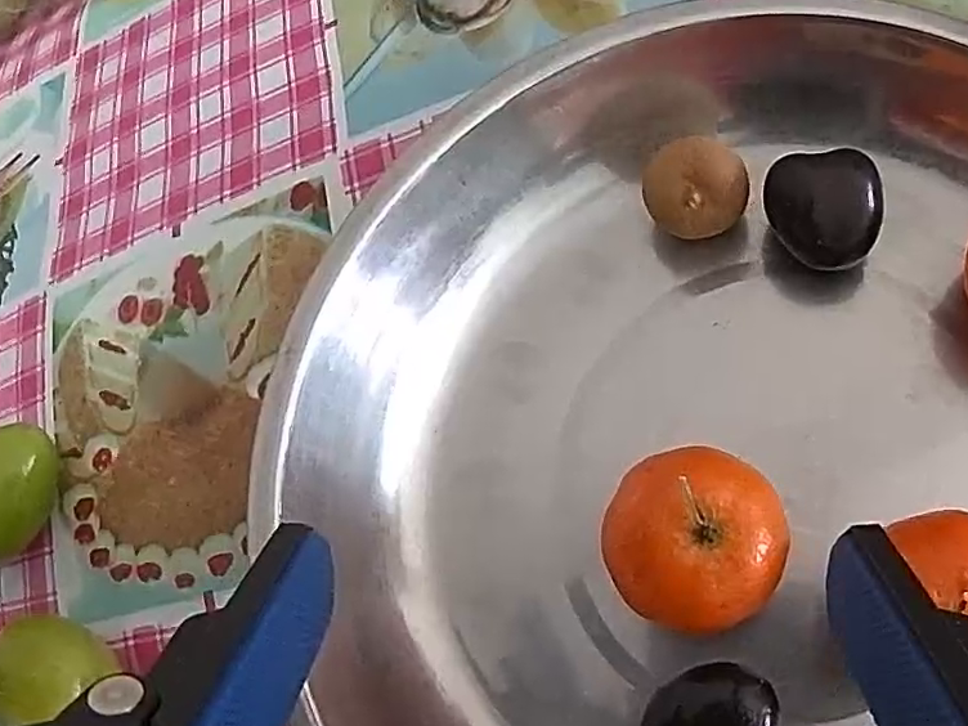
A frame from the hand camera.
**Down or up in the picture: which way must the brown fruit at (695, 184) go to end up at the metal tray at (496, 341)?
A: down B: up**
A

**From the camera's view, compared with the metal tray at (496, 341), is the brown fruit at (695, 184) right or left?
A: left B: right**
B

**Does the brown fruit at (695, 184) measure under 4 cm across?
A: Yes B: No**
A

